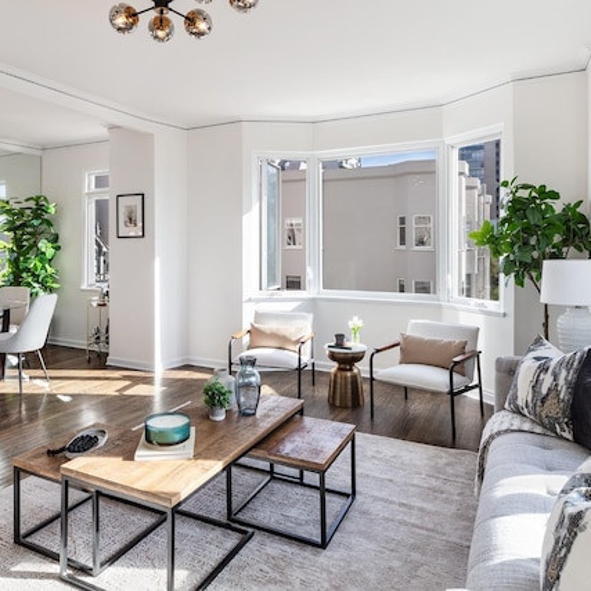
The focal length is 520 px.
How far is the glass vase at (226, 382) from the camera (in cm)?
273.8
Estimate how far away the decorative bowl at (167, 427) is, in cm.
223.6
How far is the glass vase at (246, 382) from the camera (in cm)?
268.9
